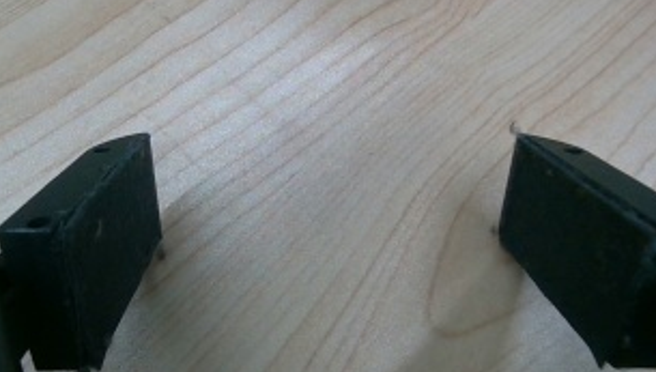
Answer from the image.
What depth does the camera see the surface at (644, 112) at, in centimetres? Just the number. 12.2
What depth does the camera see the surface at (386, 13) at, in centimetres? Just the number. 12.7
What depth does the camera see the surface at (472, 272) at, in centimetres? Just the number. 10.4
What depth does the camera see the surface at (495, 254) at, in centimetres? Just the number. 10.6
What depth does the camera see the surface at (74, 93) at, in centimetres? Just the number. 11.1
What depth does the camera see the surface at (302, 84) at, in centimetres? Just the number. 11.6
